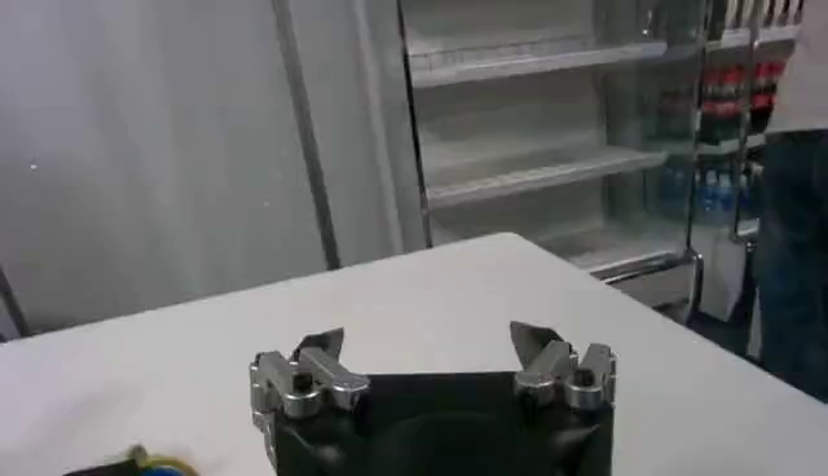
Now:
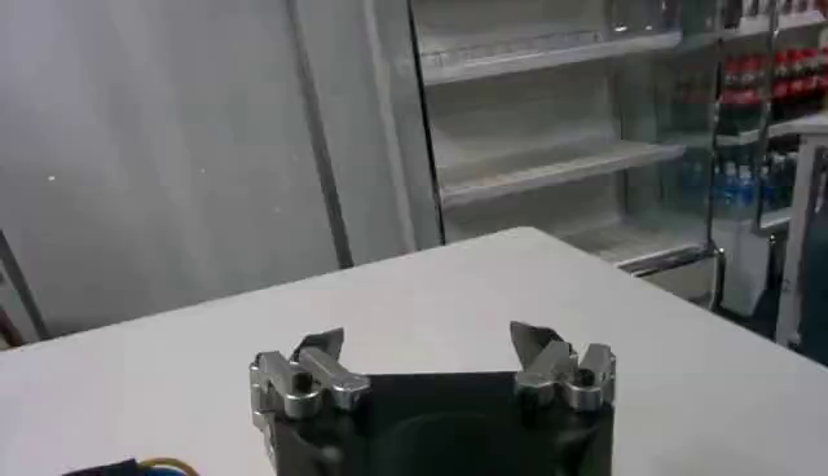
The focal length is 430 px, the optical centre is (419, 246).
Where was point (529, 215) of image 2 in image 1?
[515, 217]
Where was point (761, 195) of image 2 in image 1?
[739, 204]
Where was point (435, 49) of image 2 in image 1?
[425, 51]
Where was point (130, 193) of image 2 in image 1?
[115, 188]
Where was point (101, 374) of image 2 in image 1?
[90, 372]
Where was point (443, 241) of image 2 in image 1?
[429, 243]
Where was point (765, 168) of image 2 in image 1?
[744, 177]
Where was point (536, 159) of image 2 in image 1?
[523, 163]
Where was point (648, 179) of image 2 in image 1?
[632, 185]
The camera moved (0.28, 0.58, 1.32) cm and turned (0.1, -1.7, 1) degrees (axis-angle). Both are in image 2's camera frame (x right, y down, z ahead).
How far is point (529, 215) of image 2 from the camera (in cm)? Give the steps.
Same point in image 1: (515, 217)
Lens distortion: small
Corrected for the turn = (515, 217) rotated by (-0.1, 1.7, -1) degrees = (528, 216)
Disparity in x = 528 − 529 = -1 px, too small to triangulate
Estimated depth ≈ 178.5 cm
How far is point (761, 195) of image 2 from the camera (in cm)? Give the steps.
Same point in image 1: (739, 204)
Lens distortion: small
Corrected for the turn = (739, 204) rotated by (-0.1, 1.7, -1) degrees = (758, 198)
Disparity in x = 758 − 761 = -3 px, too small to triangulate
Estimated depth ≈ 148.2 cm
